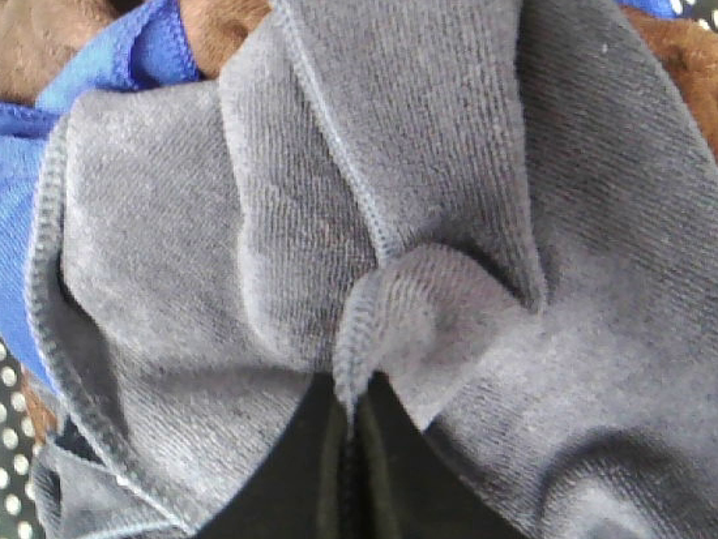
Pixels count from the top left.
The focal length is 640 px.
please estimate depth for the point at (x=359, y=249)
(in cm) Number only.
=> 15.9
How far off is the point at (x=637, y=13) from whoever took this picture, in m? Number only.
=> 0.162
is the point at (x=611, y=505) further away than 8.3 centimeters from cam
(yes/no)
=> Yes
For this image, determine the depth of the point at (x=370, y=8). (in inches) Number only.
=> 5.3
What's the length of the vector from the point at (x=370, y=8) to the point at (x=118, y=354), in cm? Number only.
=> 11.6
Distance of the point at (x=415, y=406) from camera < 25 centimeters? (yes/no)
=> Yes
